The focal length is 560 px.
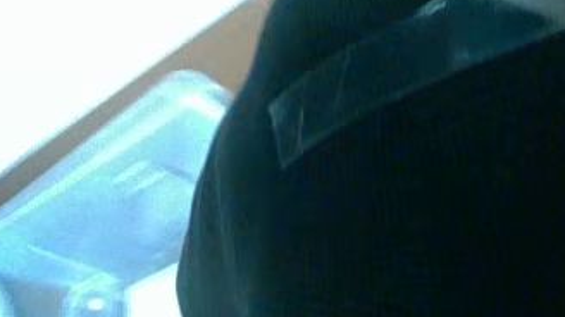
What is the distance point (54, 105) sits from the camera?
0.783m

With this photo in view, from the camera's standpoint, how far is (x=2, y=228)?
48.6 cm

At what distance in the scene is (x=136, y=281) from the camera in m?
0.551

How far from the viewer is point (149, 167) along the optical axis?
1.328 feet

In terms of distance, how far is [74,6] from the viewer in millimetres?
626

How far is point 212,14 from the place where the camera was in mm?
640

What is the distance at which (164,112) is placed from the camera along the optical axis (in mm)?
360

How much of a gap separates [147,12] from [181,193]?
287 millimetres

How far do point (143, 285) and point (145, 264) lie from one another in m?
0.020

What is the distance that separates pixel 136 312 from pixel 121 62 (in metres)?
0.326

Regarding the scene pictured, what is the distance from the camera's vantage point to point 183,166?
40.6 cm

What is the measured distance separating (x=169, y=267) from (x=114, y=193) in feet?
0.389

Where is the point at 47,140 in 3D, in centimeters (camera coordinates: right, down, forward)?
(-35.2, -2.7, 84.6)

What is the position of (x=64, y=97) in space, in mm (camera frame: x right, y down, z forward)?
(-296, -83, 768)

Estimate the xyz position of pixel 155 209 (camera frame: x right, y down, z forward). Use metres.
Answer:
(-0.103, 0.041, 0.459)

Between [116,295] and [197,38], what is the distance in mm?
304

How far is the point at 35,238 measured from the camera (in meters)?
0.504

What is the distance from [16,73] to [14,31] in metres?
0.080
